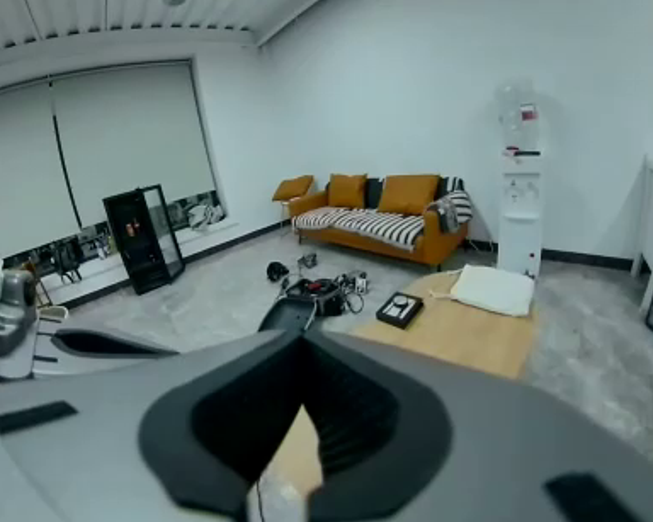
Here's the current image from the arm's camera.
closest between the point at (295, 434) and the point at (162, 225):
the point at (295, 434)
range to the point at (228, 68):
2.48 m
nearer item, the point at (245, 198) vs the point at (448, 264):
the point at (448, 264)
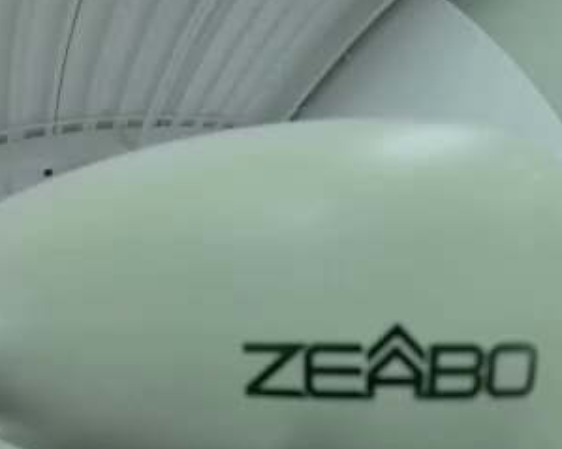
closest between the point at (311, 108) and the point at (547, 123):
the point at (547, 123)
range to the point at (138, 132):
2.07 m
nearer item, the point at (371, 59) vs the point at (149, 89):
the point at (149, 89)
